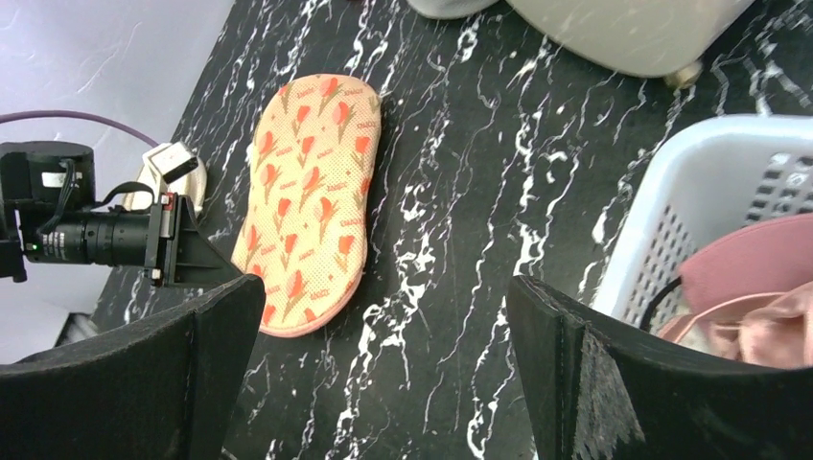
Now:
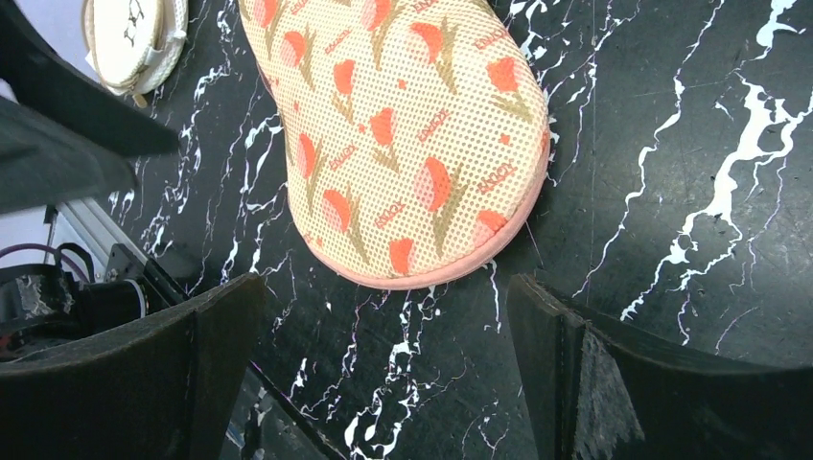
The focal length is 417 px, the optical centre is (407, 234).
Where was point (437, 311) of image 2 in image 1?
[369, 382]
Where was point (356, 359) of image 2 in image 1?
[313, 431]
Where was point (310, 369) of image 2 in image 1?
[277, 448]
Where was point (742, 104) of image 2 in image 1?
[519, 235]
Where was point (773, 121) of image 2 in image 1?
[533, 241]
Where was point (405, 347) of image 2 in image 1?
[348, 413]
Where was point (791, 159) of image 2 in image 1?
[544, 260]
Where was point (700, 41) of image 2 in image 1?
[497, 204]
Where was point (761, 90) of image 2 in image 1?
[526, 226]
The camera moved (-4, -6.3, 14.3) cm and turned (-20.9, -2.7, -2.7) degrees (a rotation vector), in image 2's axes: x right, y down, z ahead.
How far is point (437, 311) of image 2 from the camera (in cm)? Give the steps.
Match in image 1: (369, 382)
Lens distortion: small
With the camera's turn undone = (369, 382) rotated by (20.9, 2.7, 2.7) degrees = (388, 223)
Parallax in y = 223 - 311 = -88 px
Pixels from centre = 223 - 234 = -11 px
Depth = (focal length × move down - pixels from centre × move ahead) / parallax = (417 × (-6.3) - (-11) × 14.3) / (-88) = (-2627.1 - (-157.3)) / (-88) = -2469.8 / (-88) = 28.1 cm
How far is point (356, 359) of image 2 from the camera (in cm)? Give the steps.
Match in image 1: (313, 431)
Lens distortion: small
With the camera's turn undone = (313, 431) rotated by (20.9, 2.7, 2.7) degrees = (336, 261)
Parallax in y = 261 - 359 = -98 px
Pixels from centre = 261 - 234 = 27 px
Depth = (focal length × move down - pixels from centre × move ahead) / parallax = (417 × (-6.3) - 27 × 14.3) / (-98) = (-2627.1 - 386.1) / (-98) = -3013.2 / (-98) = 30.7 cm
